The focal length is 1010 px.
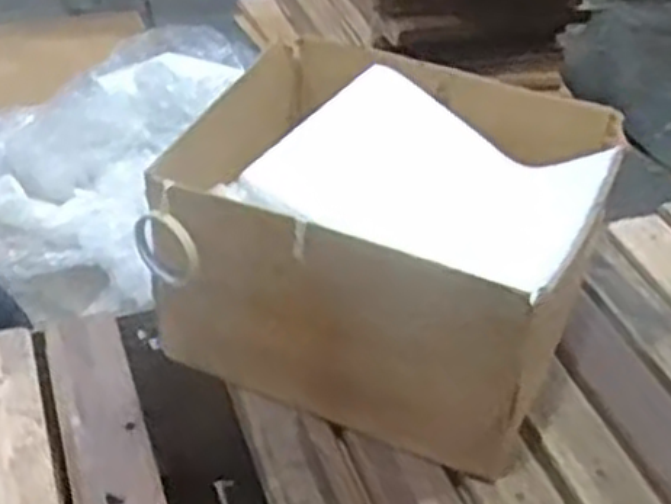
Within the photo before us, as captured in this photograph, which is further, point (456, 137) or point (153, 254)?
point (456, 137)

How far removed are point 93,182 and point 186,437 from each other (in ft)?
3.208

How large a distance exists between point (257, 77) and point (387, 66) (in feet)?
0.607

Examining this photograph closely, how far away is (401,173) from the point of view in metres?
1.290

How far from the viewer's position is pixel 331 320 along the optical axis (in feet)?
3.526

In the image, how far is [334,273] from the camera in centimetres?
103.7

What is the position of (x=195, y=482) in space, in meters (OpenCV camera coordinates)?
(-0.215, 0.354, 1.561)

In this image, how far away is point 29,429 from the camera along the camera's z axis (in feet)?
3.742

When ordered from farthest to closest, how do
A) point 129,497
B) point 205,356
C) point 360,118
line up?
point 360,118 > point 205,356 > point 129,497

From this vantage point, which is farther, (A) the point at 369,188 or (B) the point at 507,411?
(A) the point at 369,188

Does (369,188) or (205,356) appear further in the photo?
(369,188)

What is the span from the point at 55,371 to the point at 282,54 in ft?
1.642

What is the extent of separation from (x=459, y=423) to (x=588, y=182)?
0.305 metres

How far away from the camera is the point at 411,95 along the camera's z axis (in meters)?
1.263

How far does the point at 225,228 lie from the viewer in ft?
3.467

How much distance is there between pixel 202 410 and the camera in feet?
5.115

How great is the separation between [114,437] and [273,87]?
0.507 metres

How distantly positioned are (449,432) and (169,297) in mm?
348

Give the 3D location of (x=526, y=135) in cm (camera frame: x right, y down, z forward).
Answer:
(24.8, -15.1, 131.6)

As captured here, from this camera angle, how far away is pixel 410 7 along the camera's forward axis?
2234mm

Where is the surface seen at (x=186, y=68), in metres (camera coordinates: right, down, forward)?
(-0.378, -0.465, 2.560)

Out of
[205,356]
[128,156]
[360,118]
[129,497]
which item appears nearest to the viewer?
[129,497]

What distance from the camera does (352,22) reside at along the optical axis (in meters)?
2.421
